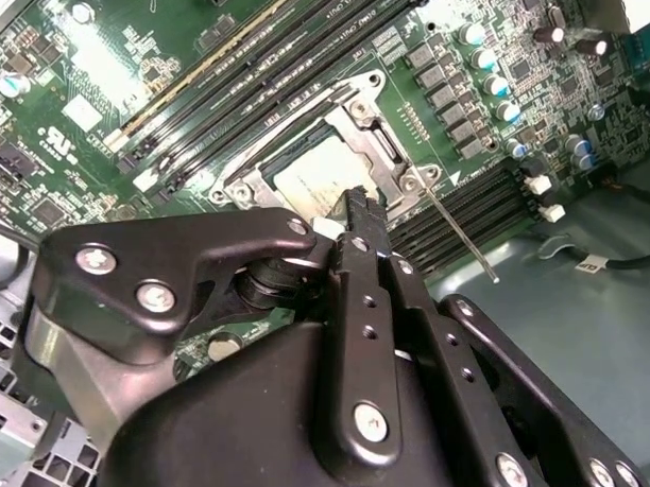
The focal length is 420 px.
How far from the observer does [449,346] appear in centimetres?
9.3

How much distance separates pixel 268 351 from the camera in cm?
8.0

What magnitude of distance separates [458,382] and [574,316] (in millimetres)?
138

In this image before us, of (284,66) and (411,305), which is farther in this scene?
(284,66)

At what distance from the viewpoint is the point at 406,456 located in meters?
0.071

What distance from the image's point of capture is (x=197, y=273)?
0.275ft

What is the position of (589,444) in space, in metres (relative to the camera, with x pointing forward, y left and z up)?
(0.087, -0.055, -0.042)

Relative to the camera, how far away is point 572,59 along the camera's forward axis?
191 mm

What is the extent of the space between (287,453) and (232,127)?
6.31 inches

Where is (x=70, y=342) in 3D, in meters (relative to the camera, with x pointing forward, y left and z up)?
(0.069, 0.042, -0.016)

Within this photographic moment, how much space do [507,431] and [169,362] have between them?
2.45 inches

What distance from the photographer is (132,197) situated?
0.211 meters

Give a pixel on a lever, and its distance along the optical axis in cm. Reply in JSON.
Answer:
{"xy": [463, 236], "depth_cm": 22.5}

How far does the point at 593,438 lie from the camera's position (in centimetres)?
8.9

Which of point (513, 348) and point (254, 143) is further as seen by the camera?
point (254, 143)

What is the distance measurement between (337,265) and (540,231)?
0.168 metres

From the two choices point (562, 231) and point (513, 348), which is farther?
point (562, 231)

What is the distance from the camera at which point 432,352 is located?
9.1cm
